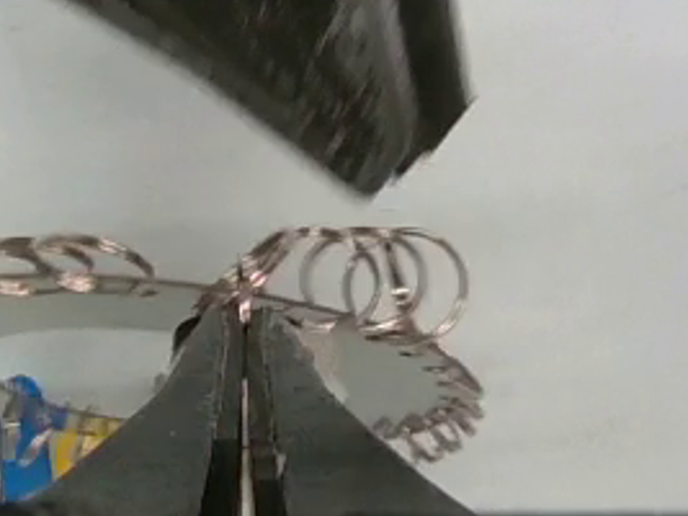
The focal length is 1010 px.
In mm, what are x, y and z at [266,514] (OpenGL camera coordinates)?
(-6, -20, -80)

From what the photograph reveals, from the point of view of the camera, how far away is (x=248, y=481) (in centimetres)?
8.9

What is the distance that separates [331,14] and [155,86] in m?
0.260

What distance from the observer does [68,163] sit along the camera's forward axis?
357 mm

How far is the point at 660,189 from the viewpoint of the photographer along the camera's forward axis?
0.453m

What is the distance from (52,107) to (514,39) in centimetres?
20.7

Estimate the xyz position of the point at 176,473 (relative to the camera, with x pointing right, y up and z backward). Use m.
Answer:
(-0.014, -0.018, -0.086)

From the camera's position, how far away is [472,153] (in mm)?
423

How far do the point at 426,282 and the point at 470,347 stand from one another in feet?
0.096

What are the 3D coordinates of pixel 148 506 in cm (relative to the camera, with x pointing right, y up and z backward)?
(-1.5, -1.9, -7.8)

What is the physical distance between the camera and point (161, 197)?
1.199 feet

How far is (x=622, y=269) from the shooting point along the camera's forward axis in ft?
1.411

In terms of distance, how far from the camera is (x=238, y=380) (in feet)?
0.372

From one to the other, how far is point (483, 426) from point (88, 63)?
0.201m

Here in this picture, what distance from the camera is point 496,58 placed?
0.445 m

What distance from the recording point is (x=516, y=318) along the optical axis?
403mm

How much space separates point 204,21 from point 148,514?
8.2 centimetres
